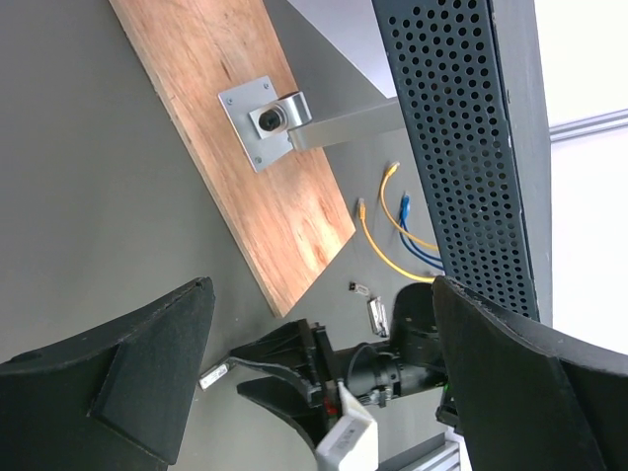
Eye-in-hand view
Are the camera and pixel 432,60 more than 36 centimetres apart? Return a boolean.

False

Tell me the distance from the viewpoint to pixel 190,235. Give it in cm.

40.2

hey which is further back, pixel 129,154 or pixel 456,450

pixel 456,450

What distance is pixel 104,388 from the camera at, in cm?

7.7

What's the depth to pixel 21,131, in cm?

29.4

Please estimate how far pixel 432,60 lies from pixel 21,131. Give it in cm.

30.5

